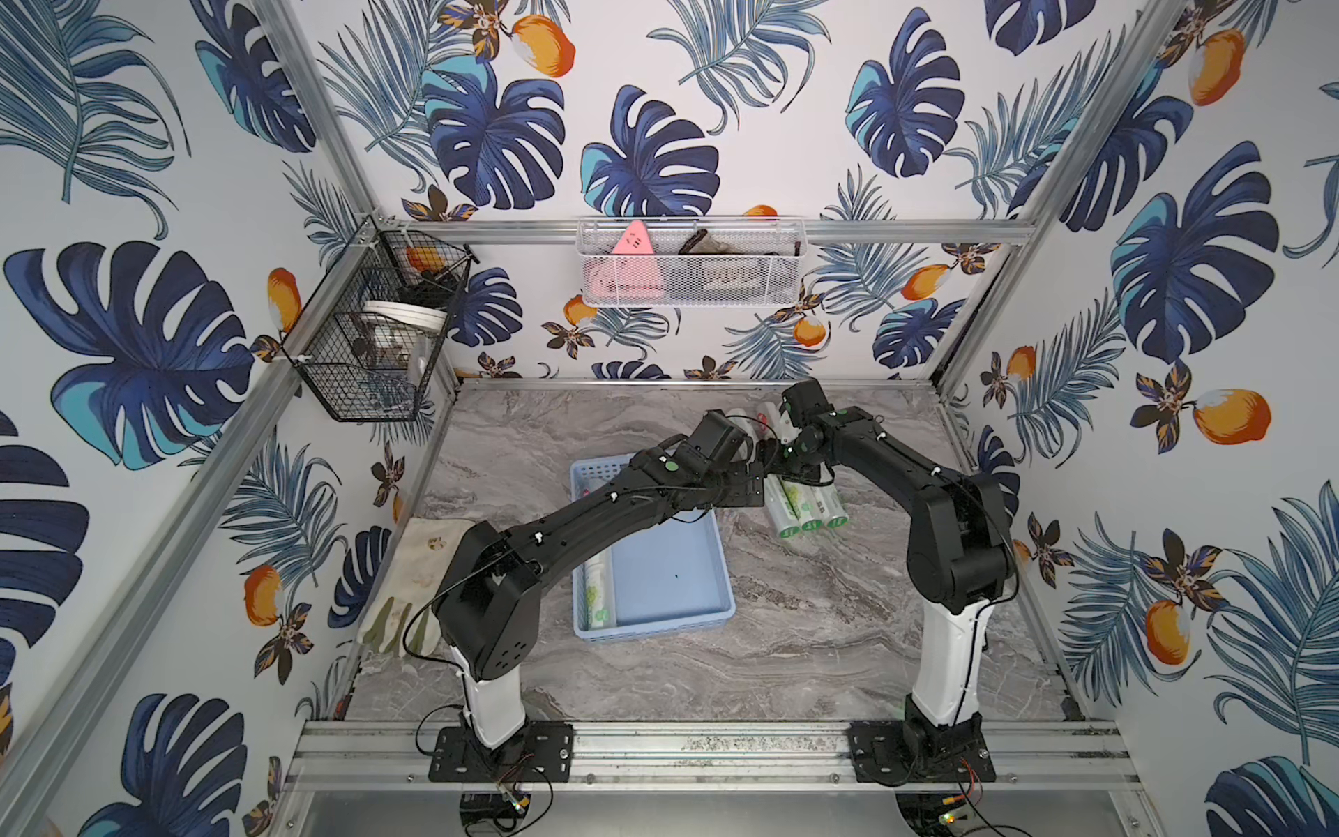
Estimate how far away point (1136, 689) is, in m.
0.750
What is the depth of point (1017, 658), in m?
0.849
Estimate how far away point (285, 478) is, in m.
0.743
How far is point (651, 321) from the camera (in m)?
1.156
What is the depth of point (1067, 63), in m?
0.772
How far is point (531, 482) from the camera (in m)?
1.069
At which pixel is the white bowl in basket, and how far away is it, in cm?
(404, 319), 80.2 cm
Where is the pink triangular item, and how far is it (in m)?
(628, 275), 0.887 m
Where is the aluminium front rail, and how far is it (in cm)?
(611, 754), 77.1 cm
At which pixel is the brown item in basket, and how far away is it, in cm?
(701, 243), 92.3 cm
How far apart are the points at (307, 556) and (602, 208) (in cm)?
75.4
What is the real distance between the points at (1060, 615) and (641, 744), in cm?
74.8
